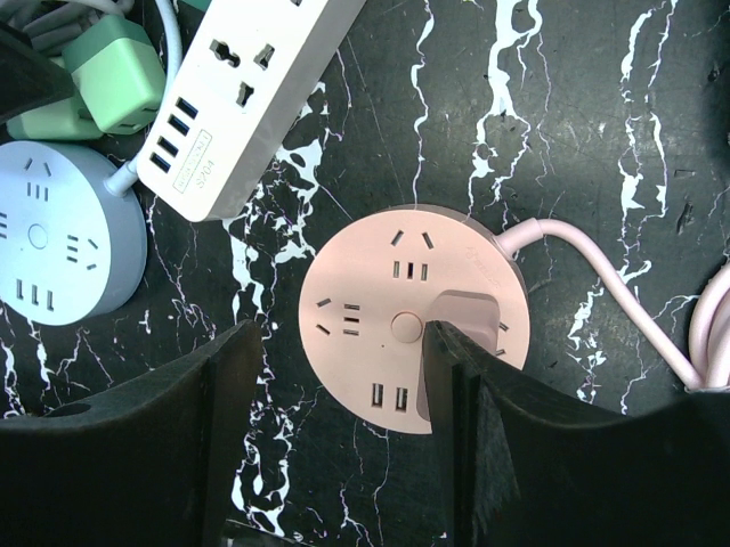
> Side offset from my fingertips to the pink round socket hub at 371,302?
Roughly 1.1 cm to the right for the pink round socket hub at 371,302.
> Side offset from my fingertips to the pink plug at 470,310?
Roughly 4.9 cm to the right for the pink plug at 470,310.
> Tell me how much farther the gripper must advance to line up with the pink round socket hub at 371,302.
Still 4.1 cm.
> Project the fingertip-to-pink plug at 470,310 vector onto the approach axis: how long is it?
Around 1.8 cm forward.
